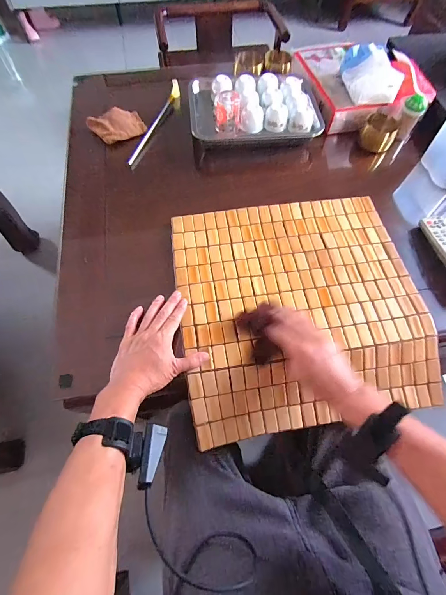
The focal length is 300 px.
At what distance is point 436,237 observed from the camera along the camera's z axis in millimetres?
552

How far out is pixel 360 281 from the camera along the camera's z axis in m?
0.531

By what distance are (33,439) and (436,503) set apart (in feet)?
3.238

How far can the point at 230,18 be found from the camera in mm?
1382

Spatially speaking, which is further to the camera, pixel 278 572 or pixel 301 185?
pixel 301 185

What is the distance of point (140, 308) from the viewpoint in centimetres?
50.5

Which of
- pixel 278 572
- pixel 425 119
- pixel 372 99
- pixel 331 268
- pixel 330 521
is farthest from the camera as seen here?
pixel 425 119

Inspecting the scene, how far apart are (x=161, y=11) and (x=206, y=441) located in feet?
5.704

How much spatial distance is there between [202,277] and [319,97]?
1.809ft

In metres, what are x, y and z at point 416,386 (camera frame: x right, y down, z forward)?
(0.322, 0.148, 0.495)

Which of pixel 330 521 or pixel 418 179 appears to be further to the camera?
pixel 418 179

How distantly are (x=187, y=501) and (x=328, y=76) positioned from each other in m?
0.980

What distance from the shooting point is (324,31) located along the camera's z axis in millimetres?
2152

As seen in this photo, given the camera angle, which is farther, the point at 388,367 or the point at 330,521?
the point at 388,367

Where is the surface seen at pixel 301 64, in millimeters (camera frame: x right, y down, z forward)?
(206, -607, 775)

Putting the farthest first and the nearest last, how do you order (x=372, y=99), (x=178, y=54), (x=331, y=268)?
1. (x=178, y=54)
2. (x=372, y=99)
3. (x=331, y=268)

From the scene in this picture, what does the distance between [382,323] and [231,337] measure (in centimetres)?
25.4

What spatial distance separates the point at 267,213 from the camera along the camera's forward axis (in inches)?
23.47

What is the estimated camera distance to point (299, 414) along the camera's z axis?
0.481 m

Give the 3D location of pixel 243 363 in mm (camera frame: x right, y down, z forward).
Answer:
(32, 104, 467)

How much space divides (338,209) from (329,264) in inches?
5.45

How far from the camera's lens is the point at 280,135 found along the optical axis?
692 mm

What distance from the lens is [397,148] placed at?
74.5 centimetres
